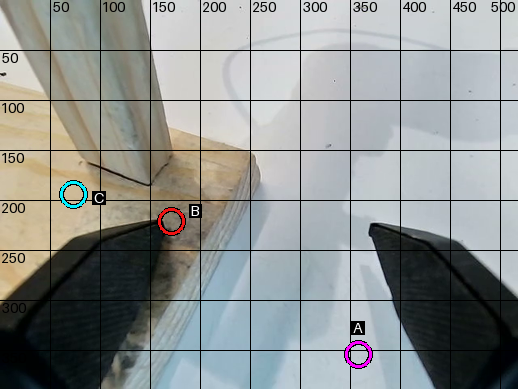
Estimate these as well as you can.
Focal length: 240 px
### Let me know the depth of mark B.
101 mm

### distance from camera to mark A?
96 mm

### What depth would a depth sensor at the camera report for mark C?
108 mm

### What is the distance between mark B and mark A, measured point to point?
92 mm

